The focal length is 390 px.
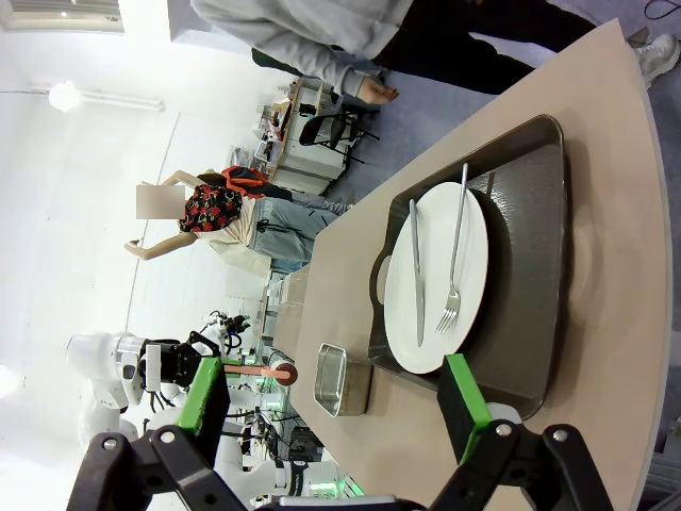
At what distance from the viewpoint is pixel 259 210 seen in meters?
1.959

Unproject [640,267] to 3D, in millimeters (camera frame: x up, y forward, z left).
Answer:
(-4, 232, -227)

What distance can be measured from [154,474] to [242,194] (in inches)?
78.36

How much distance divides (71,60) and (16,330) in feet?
10.207

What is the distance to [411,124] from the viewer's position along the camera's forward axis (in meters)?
2.665

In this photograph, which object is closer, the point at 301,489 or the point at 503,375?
the point at 503,375

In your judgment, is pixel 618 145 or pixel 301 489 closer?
pixel 618 145

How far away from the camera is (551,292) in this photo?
31.6cm

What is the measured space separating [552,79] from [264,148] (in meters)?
3.994

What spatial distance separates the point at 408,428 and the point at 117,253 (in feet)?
13.568

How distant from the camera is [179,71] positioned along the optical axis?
3498 millimetres

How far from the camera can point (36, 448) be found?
3.209 m

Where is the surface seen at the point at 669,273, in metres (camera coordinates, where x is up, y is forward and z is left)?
(-0.007, 0.205, -0.235)

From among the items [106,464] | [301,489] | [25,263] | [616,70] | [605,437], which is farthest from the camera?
[25,263]

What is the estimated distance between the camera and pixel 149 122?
153.61 inches

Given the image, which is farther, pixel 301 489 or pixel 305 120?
pixel 305 120

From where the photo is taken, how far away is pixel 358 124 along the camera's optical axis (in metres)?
3.748

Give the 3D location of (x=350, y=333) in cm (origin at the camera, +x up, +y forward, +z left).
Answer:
(-15.3, 82.1, -1.9)

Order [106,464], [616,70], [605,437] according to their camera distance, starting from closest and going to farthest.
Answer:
[106,464] < [605,437] < [616,70]

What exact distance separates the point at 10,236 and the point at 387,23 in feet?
15.265

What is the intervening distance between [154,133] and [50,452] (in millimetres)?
4071

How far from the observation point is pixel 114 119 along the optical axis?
3746mm

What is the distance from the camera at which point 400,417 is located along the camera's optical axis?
53.7 centimetres
